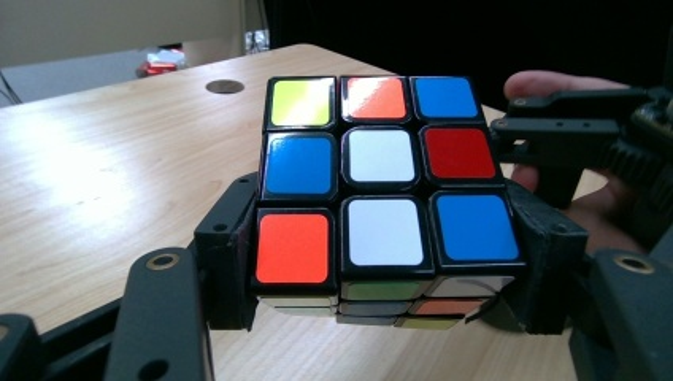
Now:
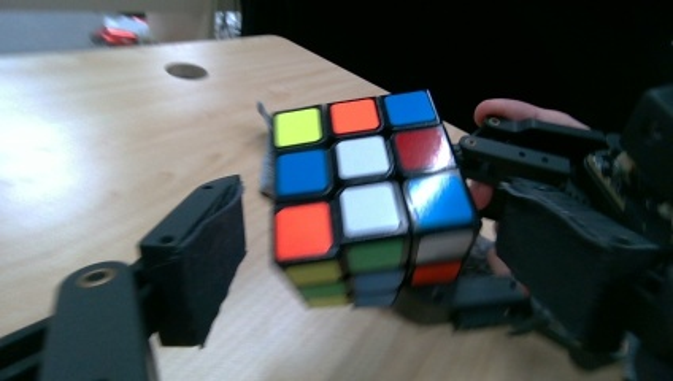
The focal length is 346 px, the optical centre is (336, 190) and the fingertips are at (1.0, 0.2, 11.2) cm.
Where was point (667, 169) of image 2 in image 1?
out of view
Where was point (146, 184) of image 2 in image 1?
[199, 193]
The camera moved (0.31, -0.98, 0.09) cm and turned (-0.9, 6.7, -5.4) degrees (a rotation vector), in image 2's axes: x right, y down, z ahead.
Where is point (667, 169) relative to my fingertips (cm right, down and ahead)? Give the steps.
Same point in image 1: out of view, so can't triangulate
Estimated depth ~ 12.1 cm
Right of the camera = (x - centre x) * depth / focal length = (667 - 336) * 12.1 / 346 = 11.6 cm
Down from the camera = (y - centre y) * depth / focal length = (169 - 190) * 12.1 / 346 = -0.7 cm
From the fingertips = (right, down, depth) - fingertips = (11.6, -0.7, 12.1) - (1.0, 0.2, 11.2) = (10.6, -0.9, 0.9) cm
Between the fingers? no
